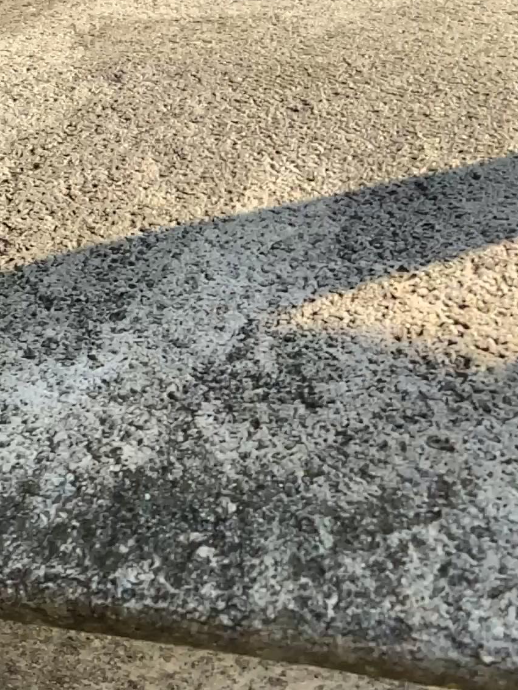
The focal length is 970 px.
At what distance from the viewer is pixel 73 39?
46.2 inches

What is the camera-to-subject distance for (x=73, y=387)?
564mm

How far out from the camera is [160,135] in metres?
0.87

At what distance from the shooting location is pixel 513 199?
0.71 meters

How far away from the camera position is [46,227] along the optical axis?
0.73m

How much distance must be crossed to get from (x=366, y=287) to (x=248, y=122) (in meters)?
0.31

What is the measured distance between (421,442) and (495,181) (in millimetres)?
312

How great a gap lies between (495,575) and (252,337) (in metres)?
0.23

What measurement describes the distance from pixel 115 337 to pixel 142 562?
7.5 inches

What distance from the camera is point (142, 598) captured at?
0.44 meters

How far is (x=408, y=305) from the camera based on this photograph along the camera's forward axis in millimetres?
606

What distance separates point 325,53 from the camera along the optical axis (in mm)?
1029

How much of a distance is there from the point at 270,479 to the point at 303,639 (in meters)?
0.09

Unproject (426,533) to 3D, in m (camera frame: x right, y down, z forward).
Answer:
(0.08, 0.09, 0.45)

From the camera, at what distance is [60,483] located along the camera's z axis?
1.62 ft

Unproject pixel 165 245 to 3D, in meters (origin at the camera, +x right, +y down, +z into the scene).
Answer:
(-0.07, -0.07, 0.69)

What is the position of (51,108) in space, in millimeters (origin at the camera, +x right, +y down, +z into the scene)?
(-204, -232, 956)
